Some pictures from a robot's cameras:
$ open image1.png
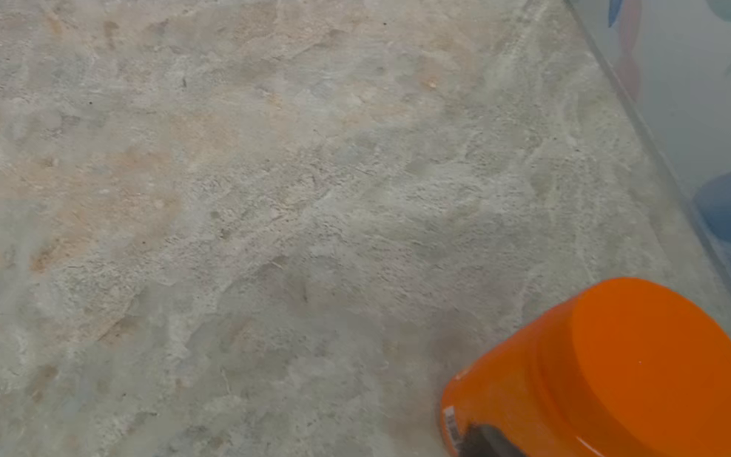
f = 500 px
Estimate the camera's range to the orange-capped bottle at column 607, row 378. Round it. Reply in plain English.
Somewhere near 18 cm.
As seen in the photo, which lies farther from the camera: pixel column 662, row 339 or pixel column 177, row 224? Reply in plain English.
Pixel column 177, row 224 is the farther one.
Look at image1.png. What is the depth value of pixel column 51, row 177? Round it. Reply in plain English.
It's roughly 26 cm from the lens.
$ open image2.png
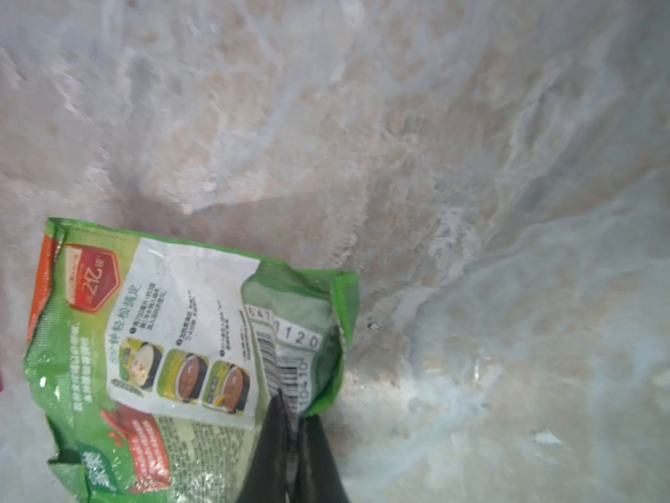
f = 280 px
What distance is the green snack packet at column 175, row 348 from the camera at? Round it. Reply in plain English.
Its depth is about 10 cm.
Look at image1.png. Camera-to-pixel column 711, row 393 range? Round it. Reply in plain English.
Roughly 18 cm.
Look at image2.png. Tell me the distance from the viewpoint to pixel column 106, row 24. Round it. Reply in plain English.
Maybe 12 cm.
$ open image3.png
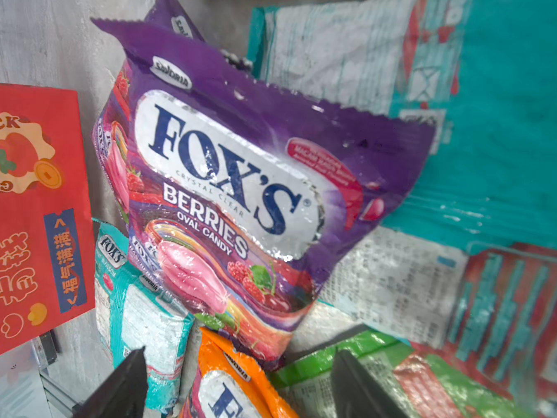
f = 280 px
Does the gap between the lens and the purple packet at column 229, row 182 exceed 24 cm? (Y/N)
N
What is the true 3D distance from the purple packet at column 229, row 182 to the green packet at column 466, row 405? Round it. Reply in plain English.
Approximately 13 cm.
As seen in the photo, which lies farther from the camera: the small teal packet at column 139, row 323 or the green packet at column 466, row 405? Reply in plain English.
It's the small teal packet.
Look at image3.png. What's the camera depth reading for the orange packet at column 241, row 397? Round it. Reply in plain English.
Estimated at 17 cm.
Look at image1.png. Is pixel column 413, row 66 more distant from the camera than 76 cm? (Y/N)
N
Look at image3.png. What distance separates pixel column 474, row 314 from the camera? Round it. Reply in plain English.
Depth: 10 cm.
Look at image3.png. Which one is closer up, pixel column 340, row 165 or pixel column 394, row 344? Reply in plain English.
Looks like pixel column 340, row 165.
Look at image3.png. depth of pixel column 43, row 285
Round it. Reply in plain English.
22 cm or so.
